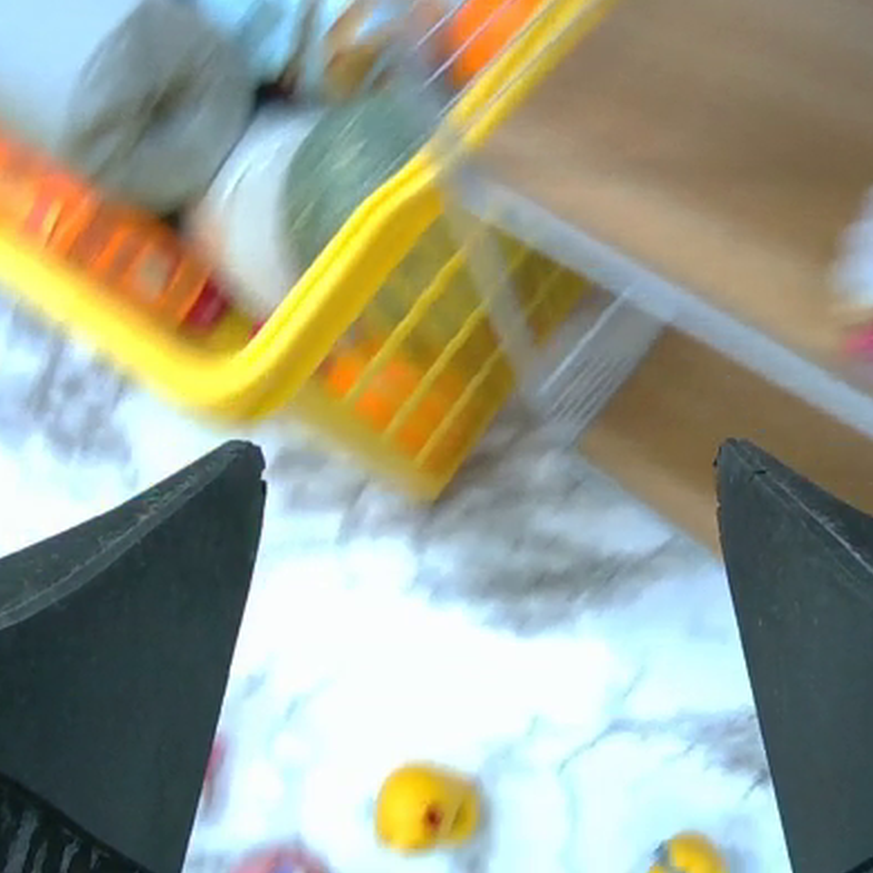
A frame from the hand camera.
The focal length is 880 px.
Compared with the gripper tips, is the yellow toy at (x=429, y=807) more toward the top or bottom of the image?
Bottom.
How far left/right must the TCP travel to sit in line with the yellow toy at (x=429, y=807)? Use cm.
Left by 3.3 centimetres.
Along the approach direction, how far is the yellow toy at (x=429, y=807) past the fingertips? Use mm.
Around 6 millimetres.
